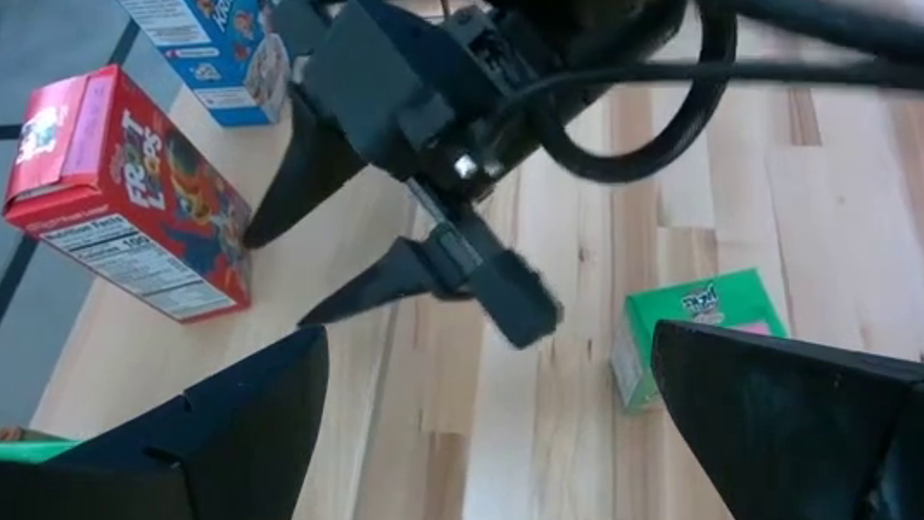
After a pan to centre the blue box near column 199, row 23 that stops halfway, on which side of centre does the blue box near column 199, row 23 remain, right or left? left
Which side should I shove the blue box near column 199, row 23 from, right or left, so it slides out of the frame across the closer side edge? right
